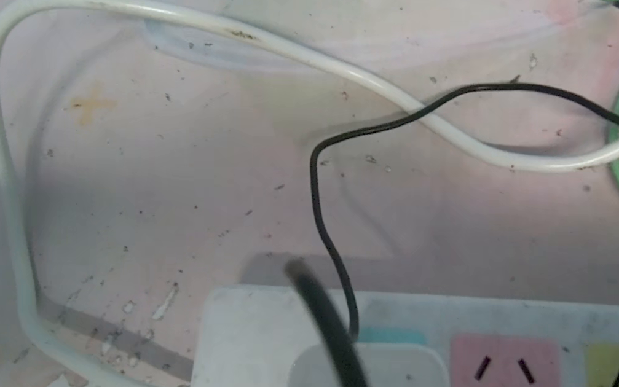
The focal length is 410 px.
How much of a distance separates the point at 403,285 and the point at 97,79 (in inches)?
7.19

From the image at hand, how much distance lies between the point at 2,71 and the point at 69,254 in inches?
4.32

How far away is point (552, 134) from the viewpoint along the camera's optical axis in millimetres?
176

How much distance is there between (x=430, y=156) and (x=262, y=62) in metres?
0.10

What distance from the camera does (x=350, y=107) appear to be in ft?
0.66

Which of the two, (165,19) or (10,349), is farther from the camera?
(165,19)

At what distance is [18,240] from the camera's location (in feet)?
0.68

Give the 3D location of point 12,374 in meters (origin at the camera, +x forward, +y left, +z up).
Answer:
(0.184, 0.122, -0.072)

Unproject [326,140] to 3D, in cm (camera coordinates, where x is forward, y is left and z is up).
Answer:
(19.6, -1.0, 2.1)

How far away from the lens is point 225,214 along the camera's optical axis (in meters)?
0.19

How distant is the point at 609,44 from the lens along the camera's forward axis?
18.7 cm

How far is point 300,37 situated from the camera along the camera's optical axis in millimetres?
221

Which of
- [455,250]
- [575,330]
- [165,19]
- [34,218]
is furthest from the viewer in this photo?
[165,19]

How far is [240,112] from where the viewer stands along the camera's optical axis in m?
0.21

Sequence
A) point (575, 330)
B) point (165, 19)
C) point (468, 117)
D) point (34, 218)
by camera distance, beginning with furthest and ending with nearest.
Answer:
point (165, 19) → point (34, 218) → point (468, 117) → point (575, 330)

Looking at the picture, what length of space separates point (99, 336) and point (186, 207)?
6.2 centimetres

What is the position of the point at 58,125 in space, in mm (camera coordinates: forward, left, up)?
(228, 122, 30)

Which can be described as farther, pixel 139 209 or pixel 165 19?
pixel 165 19

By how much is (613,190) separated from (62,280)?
24.2 centimetres

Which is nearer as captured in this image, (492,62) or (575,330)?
(575,330)

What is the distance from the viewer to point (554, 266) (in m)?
0.16

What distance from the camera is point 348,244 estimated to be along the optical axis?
176mm

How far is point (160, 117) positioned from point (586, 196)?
19.9cm
